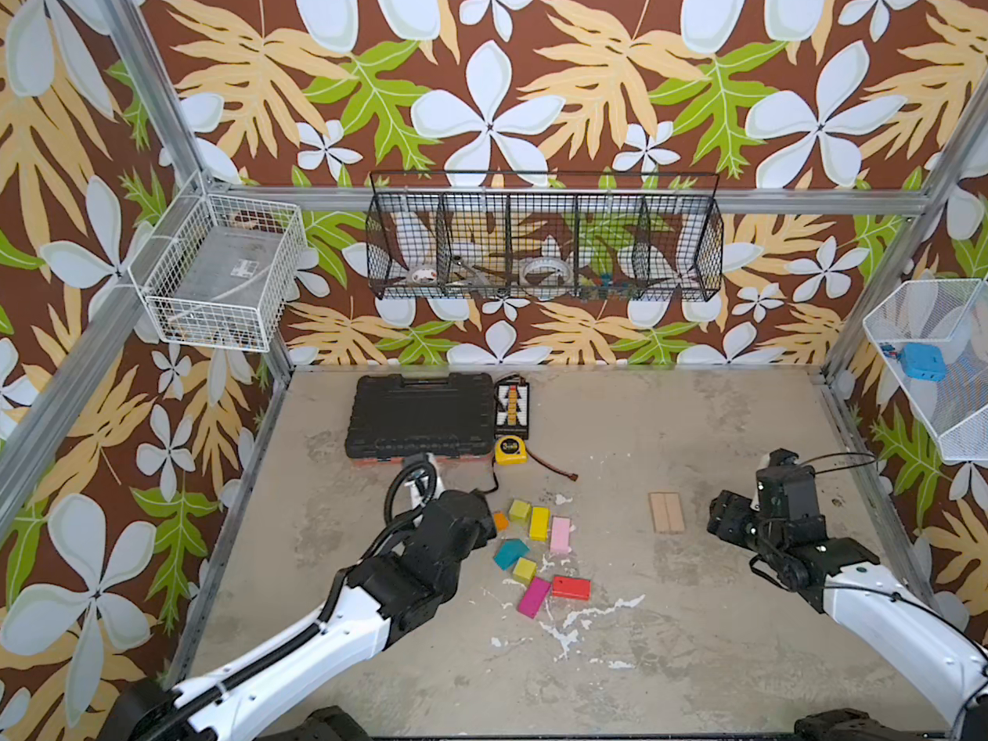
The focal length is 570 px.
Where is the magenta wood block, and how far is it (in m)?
(531, 602), 0.904 m
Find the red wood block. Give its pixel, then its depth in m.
(574, 588), 0.920 m
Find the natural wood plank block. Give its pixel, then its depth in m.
(667, 514), 0.990 m
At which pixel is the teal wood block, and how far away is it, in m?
(507, 551), 0.968 m
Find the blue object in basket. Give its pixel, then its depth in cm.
(925, 362), 87.4 cm
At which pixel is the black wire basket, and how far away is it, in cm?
(445, 234), 98.2 cm
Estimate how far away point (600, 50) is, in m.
0.785
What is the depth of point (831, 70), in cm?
81.0
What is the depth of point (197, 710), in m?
0.427
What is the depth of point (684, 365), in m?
1.254
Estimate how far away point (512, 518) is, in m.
0.989
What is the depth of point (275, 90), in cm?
83.3
